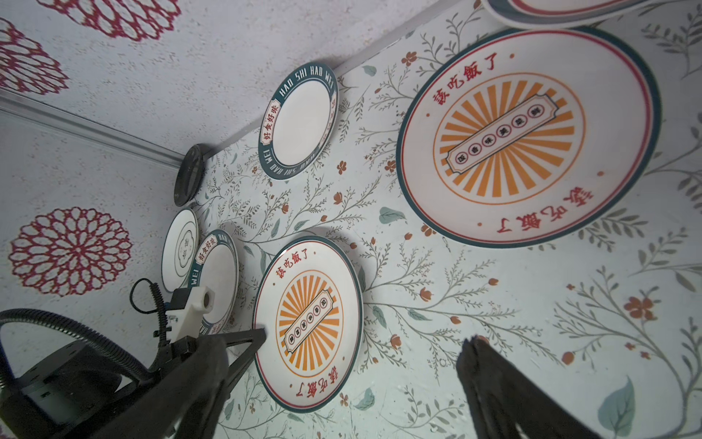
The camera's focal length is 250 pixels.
- front-most of the surface at (x=363, y=163), the surface at (x=540, y=136): the surface at (x=540, y=136)
- the surface at (x=333, y=60) depth (from camera): 395 mm
- the surface at (x=199, y=144) distance from viewpoint: 618 mm
- d_depth(the surface at (x=118, y=57), the surface at (x=581, y=83)): 202 mm
- the surface at (x=365, y=185) range from camera: 299 mm
- dist the surface at (x=581, y=83) to the surface at (x=333, y=60): 321 mm
